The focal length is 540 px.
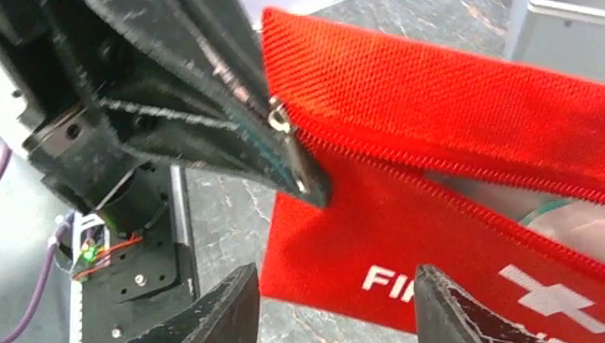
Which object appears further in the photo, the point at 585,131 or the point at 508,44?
the point at 508,44

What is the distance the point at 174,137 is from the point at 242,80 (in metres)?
0.04

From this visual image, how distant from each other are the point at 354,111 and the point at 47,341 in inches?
19.95

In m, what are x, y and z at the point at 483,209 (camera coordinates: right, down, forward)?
(0.051, 0.011, 0.147)

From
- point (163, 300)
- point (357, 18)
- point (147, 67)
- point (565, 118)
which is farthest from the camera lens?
point (357, 18)

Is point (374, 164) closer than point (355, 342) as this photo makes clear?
Yes

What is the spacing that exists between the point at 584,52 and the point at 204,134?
13.98 inches

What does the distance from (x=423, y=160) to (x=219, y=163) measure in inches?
3.18

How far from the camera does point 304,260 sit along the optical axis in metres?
0.20

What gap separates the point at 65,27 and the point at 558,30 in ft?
1.21

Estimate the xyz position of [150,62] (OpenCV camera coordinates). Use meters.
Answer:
(-0.047, -0.033, 0.174)

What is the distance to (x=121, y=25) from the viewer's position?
14.6 cm

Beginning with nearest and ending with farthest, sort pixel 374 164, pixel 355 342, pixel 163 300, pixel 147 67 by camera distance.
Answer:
pixel 374 164
pixel 147 67
pixel 355 342
pixel 163 300

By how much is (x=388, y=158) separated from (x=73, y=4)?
0.322 feet

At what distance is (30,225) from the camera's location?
0.63 m

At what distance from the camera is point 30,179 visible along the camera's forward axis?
67.1 cm

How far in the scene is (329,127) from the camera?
13.0cm

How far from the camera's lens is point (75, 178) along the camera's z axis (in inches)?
18.08

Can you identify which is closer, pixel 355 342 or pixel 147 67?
pixel 147 67

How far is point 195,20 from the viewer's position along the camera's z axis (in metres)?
0.16

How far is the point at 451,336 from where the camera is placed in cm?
9.7

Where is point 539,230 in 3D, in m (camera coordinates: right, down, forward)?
(0.067, 0.016, 0.145)

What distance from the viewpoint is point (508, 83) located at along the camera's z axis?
11.8 cm
